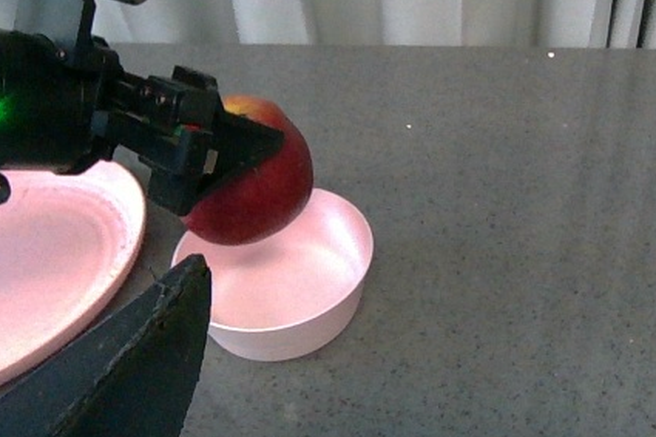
[INFO] gripper lateral delta to the plate at pixel <17, 277>: 28.1 cm to the left
[INFO] lateral and vertical fingertip move to the bowl at pixel <284, 289>: 9.5 cm to the left and 22.5 cm down
[INFO] sideways offset of the apple at pixel <261, 203> from fingertips: 8.9 cm to the left
[INFO] the apple at pixel <261, 203> along-axis offset from the jaw tips: 18.7 cm
[INFO] the plate at pixel <17, 277> distance along gripper axis: 23.6 cm
